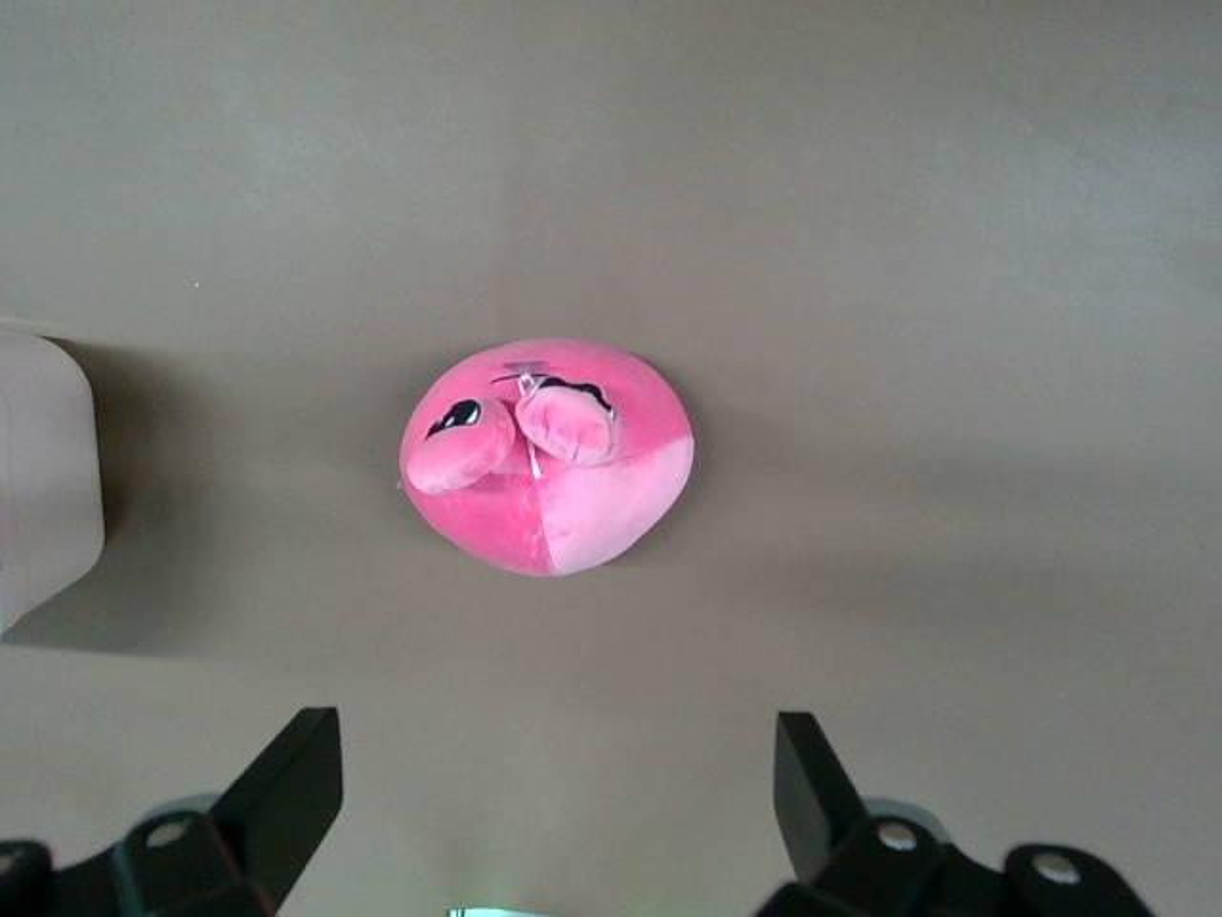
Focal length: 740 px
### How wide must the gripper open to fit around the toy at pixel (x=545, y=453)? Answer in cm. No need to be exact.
16 cm

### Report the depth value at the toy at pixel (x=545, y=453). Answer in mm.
402 mm

